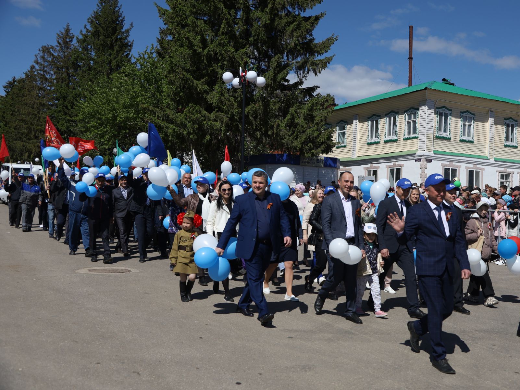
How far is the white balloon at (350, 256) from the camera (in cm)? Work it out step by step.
Edges: (358, 247), (346, 264)
True span ≈ 26.9 cm
Apparent span = √((358 − 346)² + (264 − 247)²) = 21 px
Focal length ≈ 490 px
Distance = focal length × true span ÷ apparent span = 490 × 26.9 ÷ 21 = 627.7 cm
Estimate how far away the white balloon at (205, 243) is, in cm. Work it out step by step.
Edges: (193, 243), (217, 243)
True span ≈ 34.4 cm
Apparent span = 217 − 193 = 24 px
Distance = focal length × true span ÷ apparent span = 490 × 34.4 ÷ 24 = 702.3 cm
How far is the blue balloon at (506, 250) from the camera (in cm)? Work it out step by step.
Edges: (507, 238), (507, 259)
True span ≈ 29.8 cm
Apparent span = 259 − 238 = 21 px
Distance = focal length × true span ÷ apparent span = 490 × 29.8 ÷ 21 = 695.3 cm
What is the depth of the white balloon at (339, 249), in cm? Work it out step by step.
Edges: (338, 237), (338, 258)
True span ≈ 27.3 cm
Apparent span = 258 − 237 = 21 px
Distance = focal length × true span ÷ apparent span = 490 × 27.3 ÷ 21 = 637.0 cm
